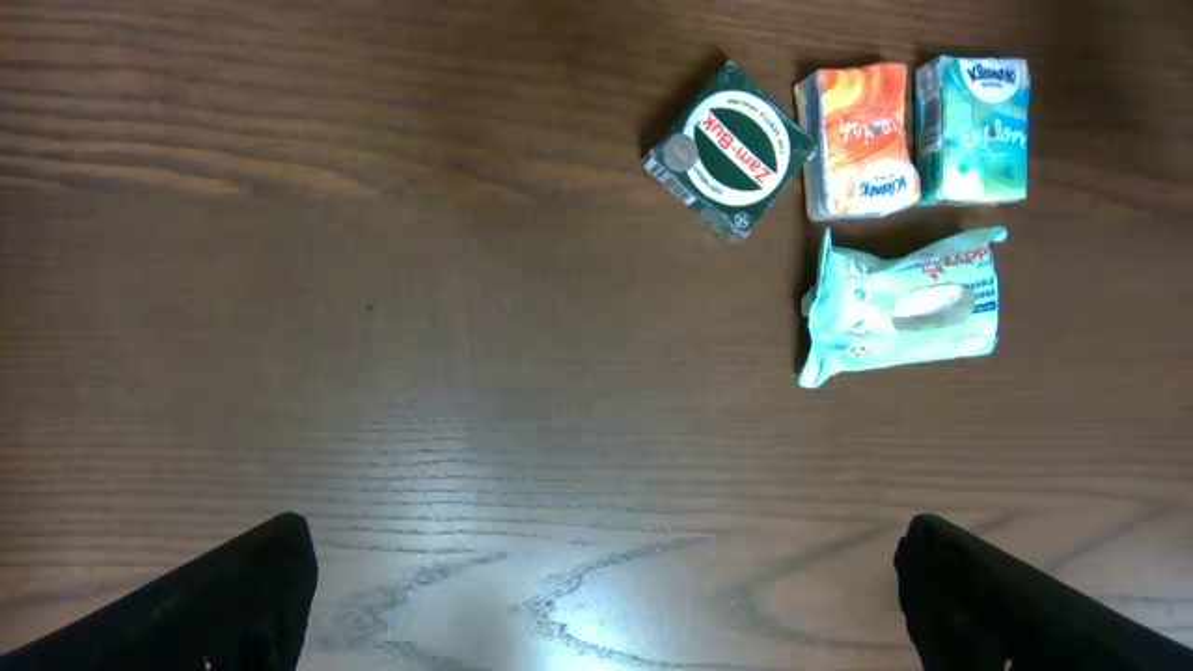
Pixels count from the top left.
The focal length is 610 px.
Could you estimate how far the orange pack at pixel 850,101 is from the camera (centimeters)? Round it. 30
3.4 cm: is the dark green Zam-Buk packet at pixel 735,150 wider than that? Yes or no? Yes
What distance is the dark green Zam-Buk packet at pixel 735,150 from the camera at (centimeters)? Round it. 30
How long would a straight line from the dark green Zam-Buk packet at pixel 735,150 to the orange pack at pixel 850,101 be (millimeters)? 63
